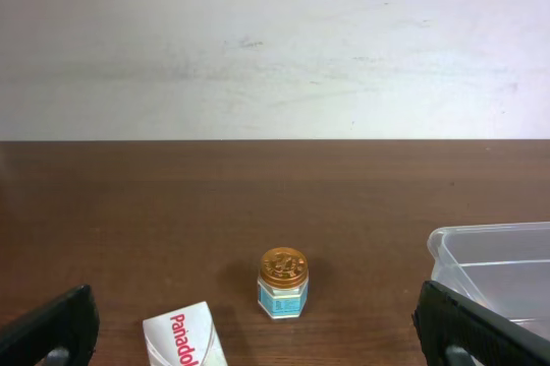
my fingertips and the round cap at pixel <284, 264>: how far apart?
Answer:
17.8 centimeters
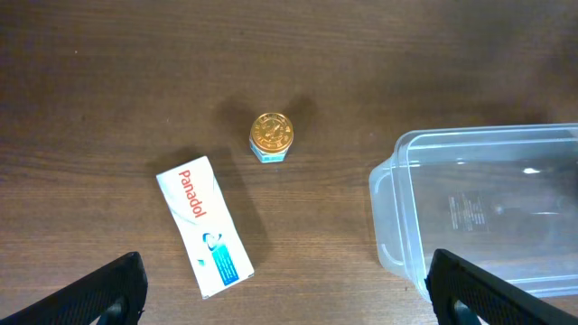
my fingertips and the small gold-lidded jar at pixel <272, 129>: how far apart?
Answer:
19.0 centimeters
